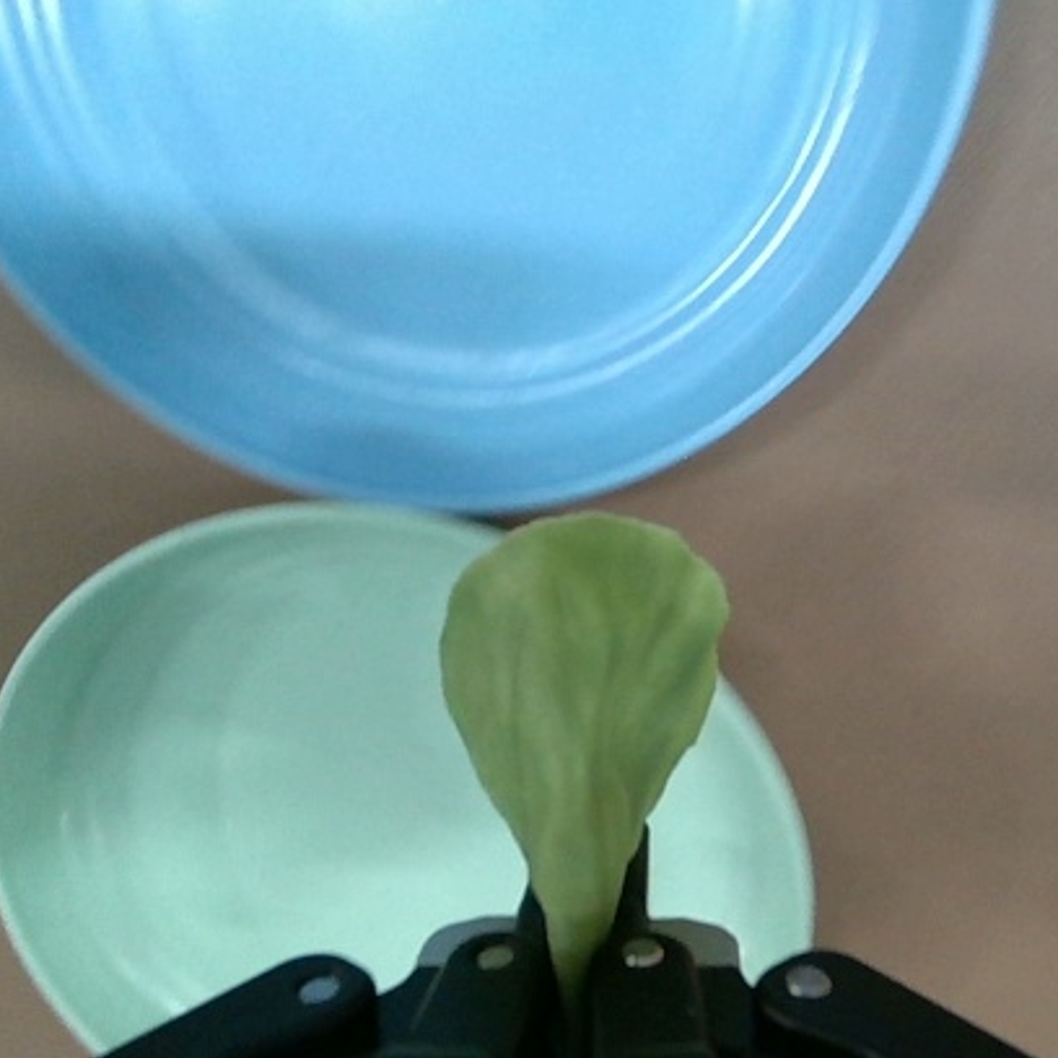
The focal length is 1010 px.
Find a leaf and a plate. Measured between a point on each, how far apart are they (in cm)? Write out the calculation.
Leaf: pixel (579, 652), depth ≈ 14.1 cm
Plate: pixel (452, 193), depth ≈ 20.1 cm
Difference across the image ≈ 8.8 cm
Depth difference = 20.1 - 14.1 = 6.0 cm
Distance = √(difference across the image² + depth difference²) = √(8.8² + 6.0²) = 10.7 cm
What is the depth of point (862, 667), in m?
0.23
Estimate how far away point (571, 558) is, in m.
0.15
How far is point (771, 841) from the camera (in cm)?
22.5
